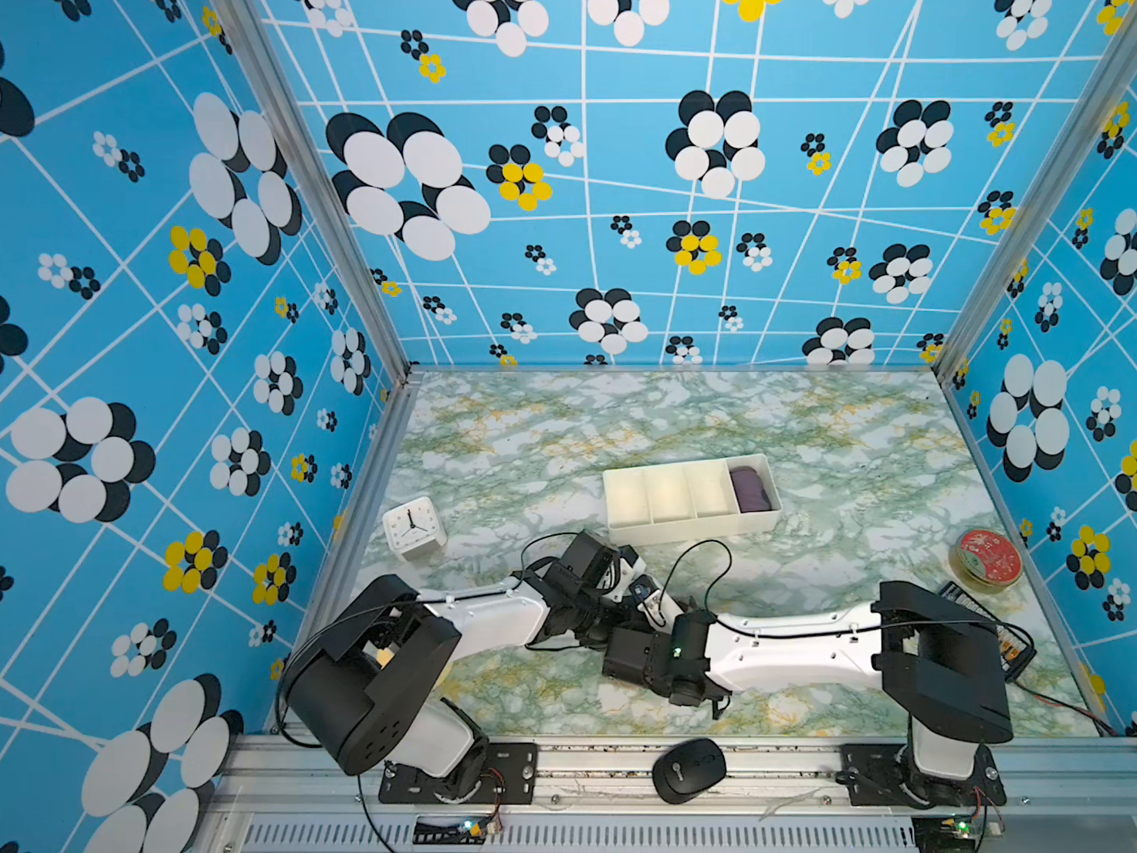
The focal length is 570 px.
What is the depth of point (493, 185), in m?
0.955
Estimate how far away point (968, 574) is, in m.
0.898
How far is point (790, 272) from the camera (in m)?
1.092
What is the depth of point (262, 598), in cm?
83.6
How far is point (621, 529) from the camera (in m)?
0.929
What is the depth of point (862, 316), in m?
1.165
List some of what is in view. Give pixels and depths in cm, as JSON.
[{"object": "black computer mouse", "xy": [681, 770], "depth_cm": 73.2}, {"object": "round red lid tin", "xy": [983, 560], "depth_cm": 90.3}, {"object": "aluminium front rail frame", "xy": [267, 797], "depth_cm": 73.8}, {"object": "purple rolled sock", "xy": [749, 489], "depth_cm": 97.0}]
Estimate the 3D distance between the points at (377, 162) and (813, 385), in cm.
91.1
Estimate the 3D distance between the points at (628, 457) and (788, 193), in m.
0.547
